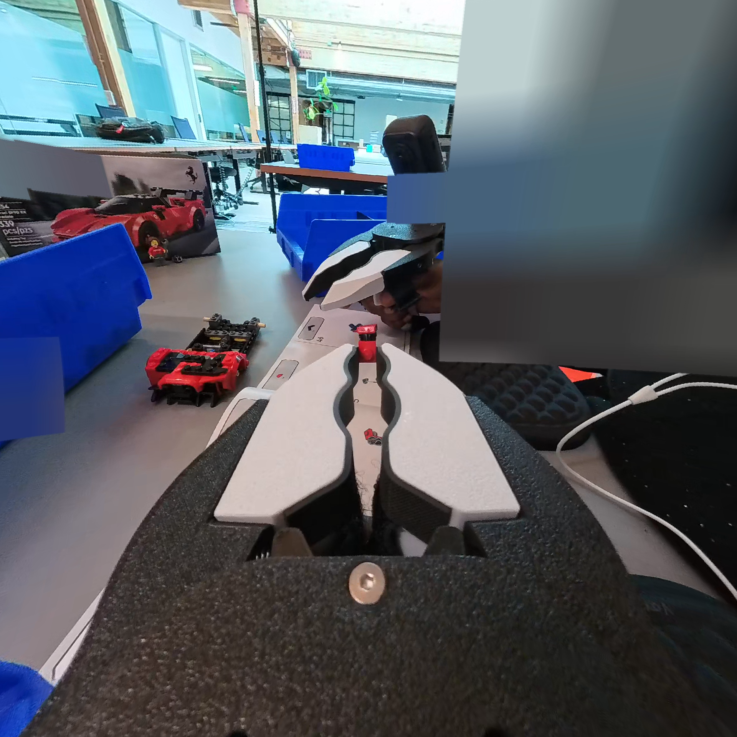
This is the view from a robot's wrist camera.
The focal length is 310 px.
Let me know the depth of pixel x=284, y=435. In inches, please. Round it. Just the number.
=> 3
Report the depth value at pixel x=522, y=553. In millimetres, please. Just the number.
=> 57
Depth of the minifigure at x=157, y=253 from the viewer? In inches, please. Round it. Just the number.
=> 19
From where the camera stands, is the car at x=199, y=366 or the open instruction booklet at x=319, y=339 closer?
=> car
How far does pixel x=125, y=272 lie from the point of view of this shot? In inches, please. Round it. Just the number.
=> 11
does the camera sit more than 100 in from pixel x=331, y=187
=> no
